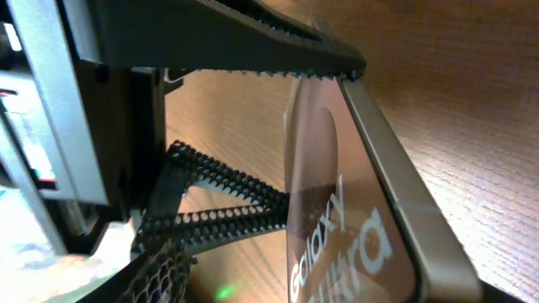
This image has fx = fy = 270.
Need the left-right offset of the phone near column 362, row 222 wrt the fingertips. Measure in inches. Right 1.0 inches.
